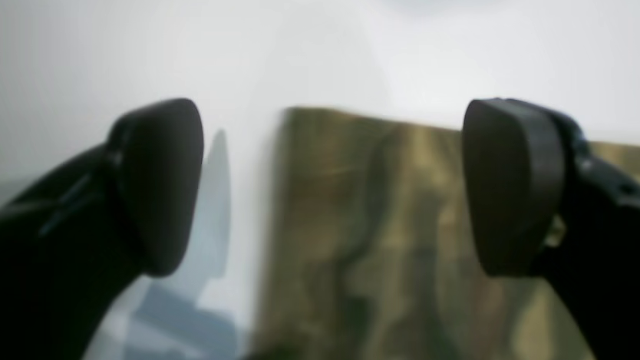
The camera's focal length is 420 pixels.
Any idea how far the surface at 210,76 is from the surface at 267,322? Answer: 83 mm
I'd like the distance from the camera to the surface at 288,333. Answer: 142 mm, roughly.
camera to the surface at 61,23 distance pls Answer: I'd estimate 134 mm.
Checking: how far is the surface at 210,76 from my camera right now? Answer: That's 136 mm.
